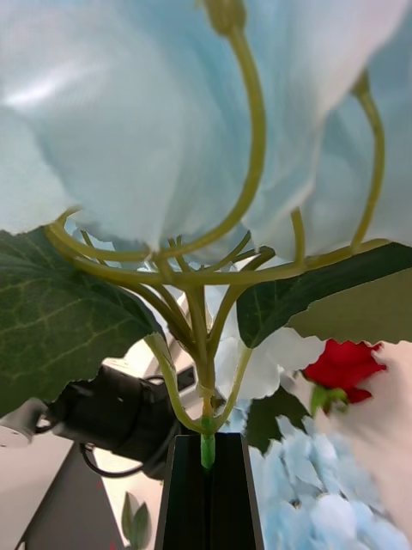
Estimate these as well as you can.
**What is the depth value of point x=349, y=367, in cm? No need to be exact. Answer in a sentence.**
Point x=349, y=367 sits about 30 cm away.

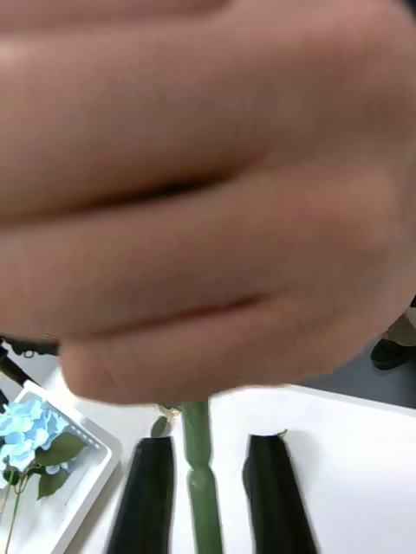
**What is the depth value of point x=118, y=189, in cm? No need to be exact. Answer in a sentence.**
Point x=118, y=189 sits about 6 cm away.

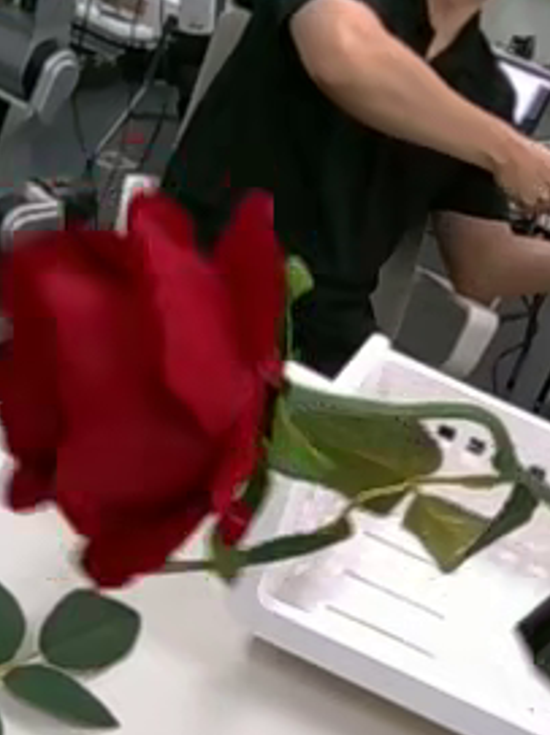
**What is the depth value of point x=134, y=23, in cm? No need to be exact. Answer in a sentence.**
Point x=134, y=23 sits about 483 cm away.

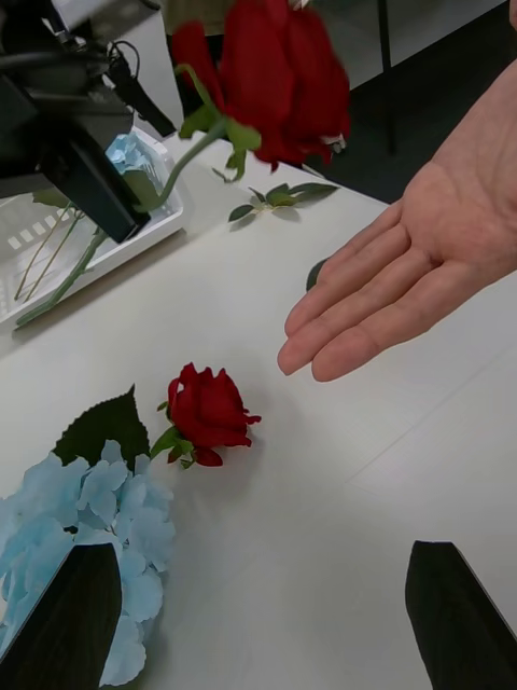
**What is the depth value of point x=376, y=109, in cm? No need to be exact. Answer in a sentence.**
Point x=376, y=109 sits about 238 cm away.

